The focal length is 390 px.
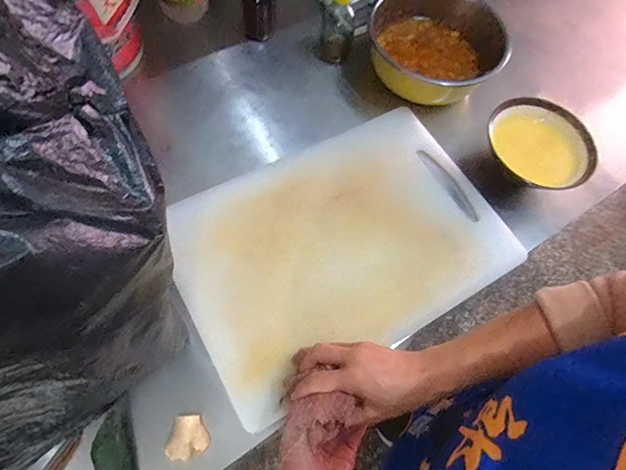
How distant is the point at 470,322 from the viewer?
140.0 cm

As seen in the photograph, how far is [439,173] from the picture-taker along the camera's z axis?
65.6 cm

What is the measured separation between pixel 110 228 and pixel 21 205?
4.2 centimetres

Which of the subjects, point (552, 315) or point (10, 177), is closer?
point (10, 177)

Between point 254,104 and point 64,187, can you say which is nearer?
point 64,187

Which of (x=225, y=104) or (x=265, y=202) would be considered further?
(x=225, y=104)

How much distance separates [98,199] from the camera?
21.5 centimetres

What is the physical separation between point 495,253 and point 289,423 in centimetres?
39.5

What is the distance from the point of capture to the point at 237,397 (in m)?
0.486

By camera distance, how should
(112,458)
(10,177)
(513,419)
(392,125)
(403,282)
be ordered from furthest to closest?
(392,125), (403,282), (112,458), (513,419), (10,177)

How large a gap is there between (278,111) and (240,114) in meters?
0.066

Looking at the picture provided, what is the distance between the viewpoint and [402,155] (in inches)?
25.92

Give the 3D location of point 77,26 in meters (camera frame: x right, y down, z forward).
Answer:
(-0.165, -0.146, 0.274)

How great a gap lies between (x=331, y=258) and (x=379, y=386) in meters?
0.231

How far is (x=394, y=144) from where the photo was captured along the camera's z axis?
2.168 feet

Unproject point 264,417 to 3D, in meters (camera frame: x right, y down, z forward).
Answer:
(-0.059, 0.223, 0.479)

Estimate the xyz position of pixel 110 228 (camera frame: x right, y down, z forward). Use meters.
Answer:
(-0.113, -0.004, 0.218)

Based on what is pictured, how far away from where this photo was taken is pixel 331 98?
721 millimetres

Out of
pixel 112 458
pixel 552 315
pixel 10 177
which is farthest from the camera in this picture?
pixel 112 458

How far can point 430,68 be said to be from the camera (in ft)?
2.350

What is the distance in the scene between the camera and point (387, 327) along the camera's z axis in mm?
569

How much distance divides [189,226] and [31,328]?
0.374 metres

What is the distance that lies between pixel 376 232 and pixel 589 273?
1.416 m
